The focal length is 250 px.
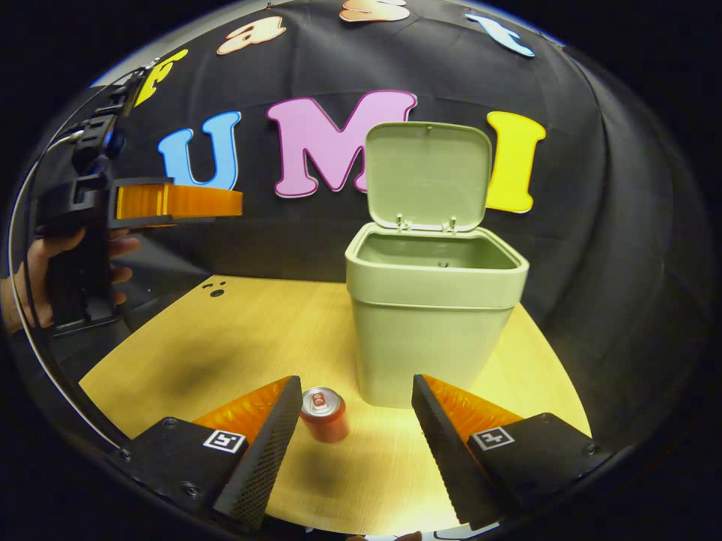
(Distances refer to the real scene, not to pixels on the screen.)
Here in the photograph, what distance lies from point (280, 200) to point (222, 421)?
0.61 meters

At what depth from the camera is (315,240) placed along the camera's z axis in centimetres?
66.3

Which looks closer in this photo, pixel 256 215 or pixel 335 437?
pixel 335 437

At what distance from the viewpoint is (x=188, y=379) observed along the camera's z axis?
36.5cm

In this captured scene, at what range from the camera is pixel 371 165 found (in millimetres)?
341

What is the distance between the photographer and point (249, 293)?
73.5 cm

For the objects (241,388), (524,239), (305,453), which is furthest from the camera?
(524,239)

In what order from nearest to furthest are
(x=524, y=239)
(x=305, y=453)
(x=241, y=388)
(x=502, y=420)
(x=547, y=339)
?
(x=502, y=420) → (x=305, y=453) → (x=241, y=388) → (x=524, y=239) → (x=547, y=339)

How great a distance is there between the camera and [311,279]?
781 millimetres

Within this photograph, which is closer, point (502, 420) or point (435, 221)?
point (502, 420)

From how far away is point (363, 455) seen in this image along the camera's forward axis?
24.5cm

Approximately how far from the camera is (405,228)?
0.39 m

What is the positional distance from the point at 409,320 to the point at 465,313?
0.191 feet

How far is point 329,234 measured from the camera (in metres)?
0.64

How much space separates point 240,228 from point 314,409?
0.63 metres

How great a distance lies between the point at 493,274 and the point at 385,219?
0.24 metres

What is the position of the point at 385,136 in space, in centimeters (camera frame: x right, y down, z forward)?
(3.8, -22.8, 30.8)

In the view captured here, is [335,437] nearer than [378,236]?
Yes

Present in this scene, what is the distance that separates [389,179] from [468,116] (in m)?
0.32

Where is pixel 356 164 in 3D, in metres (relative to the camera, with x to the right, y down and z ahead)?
(-0.008, -0.278, 0.510)

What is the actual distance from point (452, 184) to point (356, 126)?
287 millimetres

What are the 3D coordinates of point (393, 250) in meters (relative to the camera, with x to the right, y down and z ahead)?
(0.058, -0.040, 0.427)

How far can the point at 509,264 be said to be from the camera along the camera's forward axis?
24.5 centimetres
